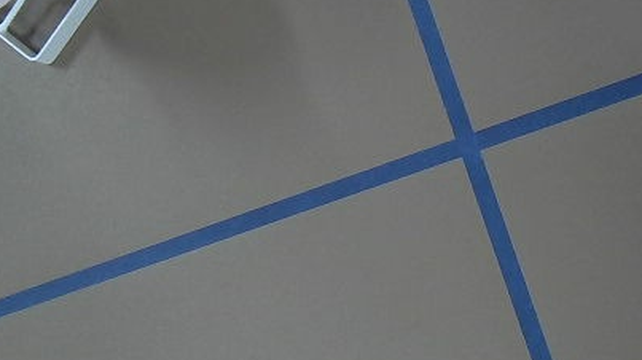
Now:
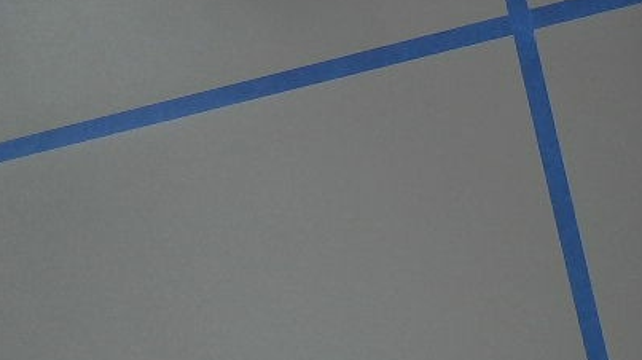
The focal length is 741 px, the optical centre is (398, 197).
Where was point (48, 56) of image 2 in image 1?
[40, 214]
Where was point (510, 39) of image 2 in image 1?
[459, 161]
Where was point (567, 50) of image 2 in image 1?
[514, 166]
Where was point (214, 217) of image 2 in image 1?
[203, 349]
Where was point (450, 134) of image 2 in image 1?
[413, 254]
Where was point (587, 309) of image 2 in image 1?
out of view
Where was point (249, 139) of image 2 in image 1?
[228, 274]
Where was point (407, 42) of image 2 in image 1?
[364, 172]
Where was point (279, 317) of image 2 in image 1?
out of view
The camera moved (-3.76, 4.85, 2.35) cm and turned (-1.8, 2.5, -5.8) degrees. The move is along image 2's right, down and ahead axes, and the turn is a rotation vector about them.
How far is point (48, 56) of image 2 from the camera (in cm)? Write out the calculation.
In image 1: (40, 214)
Lens distortion: small
Without the rotation = (40, 214) rotated by (1.8, -2.5, 5.8) degrees = (0, 152)
Shift in y = 152 - 56 = 96 px
Pixels from centre = 152 - 197 = -45 px
Depth = (focal length * move down - pixels from centre * move ahead) / shift = (741 * 4.85 - (-45) * 2.35) / 96 = (3593.85 - (-105.75)) / 96 = 3699.6 / 96 = 38.5 cm
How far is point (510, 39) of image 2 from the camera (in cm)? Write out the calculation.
In image 1: (459, 161)
Lens distortion: small
Without the rotation = (459, 161) rotated by (1.8, -2.5, 5.8) degrees = (431, 143)
Shift in y = 143 - 39 = 104 px
Pixels from centre = 143 - 197 = -54 px
Depth = (focal length * move down - pixels from centre * move ahead) / shift = (741 * 4.85 - (-54) * 2.35) / 104 = (3593.85 - (-126.9)) / 104 = 3720.75 / 104 = 35.8 cm
